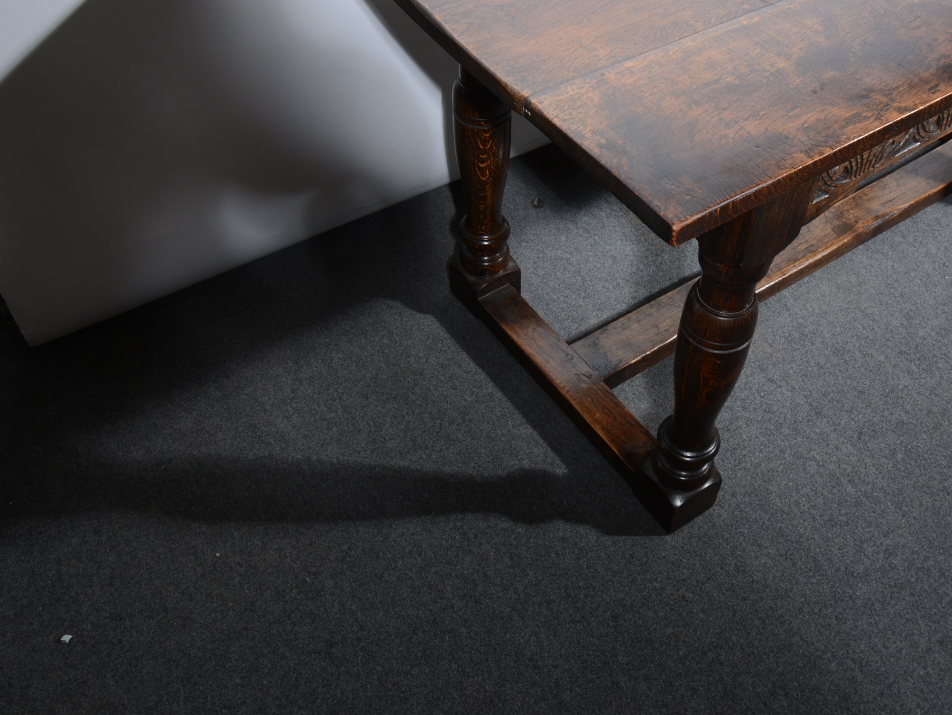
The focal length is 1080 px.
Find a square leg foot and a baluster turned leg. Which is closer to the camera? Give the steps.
Square leg foot: pixel (673, 499), depth: about 190.7 cm
Baluster turned leg: pixel (715, 352), depth: about 166.6 cm
Comparison: 166.6 < 190.7
Closer: baluster turned leg
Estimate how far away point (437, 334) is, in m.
2.285
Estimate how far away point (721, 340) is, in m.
1.652
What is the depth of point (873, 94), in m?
1.503
